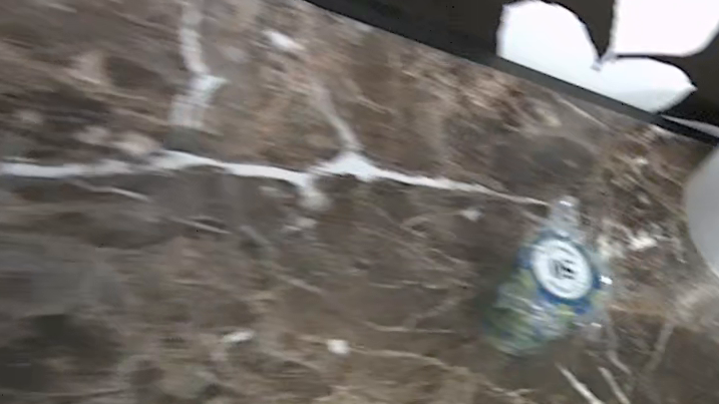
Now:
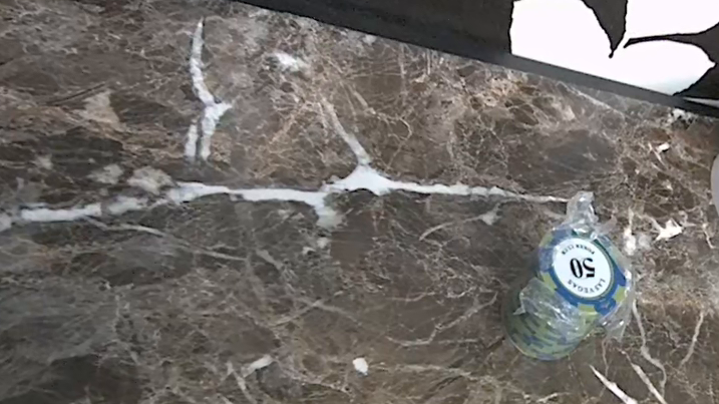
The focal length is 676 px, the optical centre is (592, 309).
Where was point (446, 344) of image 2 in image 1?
[423, 333]
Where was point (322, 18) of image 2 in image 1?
[317, 2]
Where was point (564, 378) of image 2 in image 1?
[534, 375]
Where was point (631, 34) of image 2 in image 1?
[617, 50]
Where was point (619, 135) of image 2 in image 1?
[599, 146]
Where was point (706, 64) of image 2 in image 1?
[686, 86]
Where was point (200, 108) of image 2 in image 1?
[190, 79]
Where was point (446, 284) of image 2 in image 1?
[426, 274]
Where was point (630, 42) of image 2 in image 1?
[615, 58]
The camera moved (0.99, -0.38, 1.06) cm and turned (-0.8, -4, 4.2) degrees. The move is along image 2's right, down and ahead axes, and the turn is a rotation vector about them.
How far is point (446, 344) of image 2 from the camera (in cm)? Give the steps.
Match in image 1: (423, 333)
Lens distortion: small
Without the rotation = (423, 333) rotated by (0.8, 4, -4.2) degrees = (474, 334)
Shift in x = 474 − 446 = 28 px
Pixels from centre = 474 − 592 = -118 px
Depth = (focal length × move right − pixels from centre × move ahead) ÷ shift = (676 × 0.99 − (-118) × 1.06) ÷ 28 = (669.24 − (-125.08)) ÷ 28 = 794.32 ÷ 28 = 28.4 cm
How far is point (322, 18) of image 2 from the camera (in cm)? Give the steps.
Match in image 1: (317, 2)
Lens distortion: small, but non-square pixels can throw off triangulation
Depth ≈ 34.5 cm
